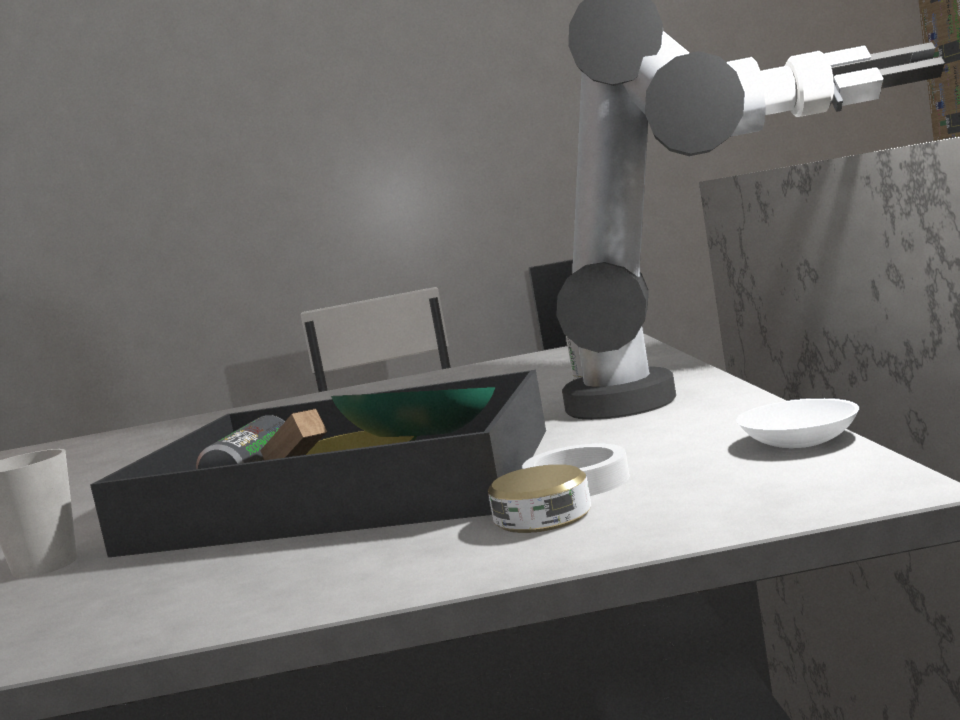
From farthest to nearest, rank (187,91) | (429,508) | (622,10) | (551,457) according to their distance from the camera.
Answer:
1. (187,91)
2. (622,10)
3. (551,457)
4. (429,508)

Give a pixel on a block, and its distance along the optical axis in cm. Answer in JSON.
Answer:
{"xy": [295, 436], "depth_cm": 94.7}

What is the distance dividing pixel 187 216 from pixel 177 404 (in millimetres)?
770

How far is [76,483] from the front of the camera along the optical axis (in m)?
1.35

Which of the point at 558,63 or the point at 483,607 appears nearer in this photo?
the point at 483,607

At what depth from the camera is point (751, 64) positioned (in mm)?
1063

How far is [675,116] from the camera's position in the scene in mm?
1049

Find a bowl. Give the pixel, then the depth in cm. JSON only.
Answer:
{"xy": [798, 418], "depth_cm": 96.1}

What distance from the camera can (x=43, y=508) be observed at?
924 millimetres

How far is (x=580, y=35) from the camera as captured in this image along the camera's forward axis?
109.3cm

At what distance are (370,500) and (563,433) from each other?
1.025ft

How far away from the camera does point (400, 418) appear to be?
96.0 cm

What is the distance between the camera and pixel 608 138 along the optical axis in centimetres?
112.3

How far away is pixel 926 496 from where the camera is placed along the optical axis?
28.38 inches

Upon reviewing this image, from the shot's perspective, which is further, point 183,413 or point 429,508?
point 183,413

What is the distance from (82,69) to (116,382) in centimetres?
124.0

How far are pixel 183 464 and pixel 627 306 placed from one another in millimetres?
542

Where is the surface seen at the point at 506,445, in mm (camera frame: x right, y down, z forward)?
(25, 81, 916)

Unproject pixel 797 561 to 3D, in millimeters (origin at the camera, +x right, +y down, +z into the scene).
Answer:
(228, 145, 696)
